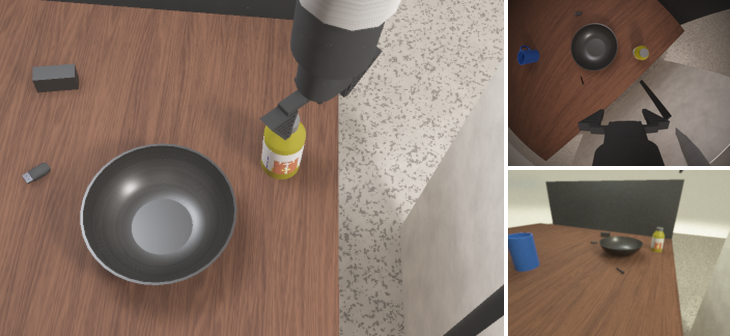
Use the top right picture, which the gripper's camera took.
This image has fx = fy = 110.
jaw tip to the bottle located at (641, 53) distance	22 cm.
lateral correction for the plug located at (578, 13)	Left.
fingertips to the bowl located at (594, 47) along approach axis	30 cm.
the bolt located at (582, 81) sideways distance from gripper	Left 17 cm.
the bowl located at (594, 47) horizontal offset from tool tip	Left 11 cm.
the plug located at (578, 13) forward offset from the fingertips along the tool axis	29 cm.
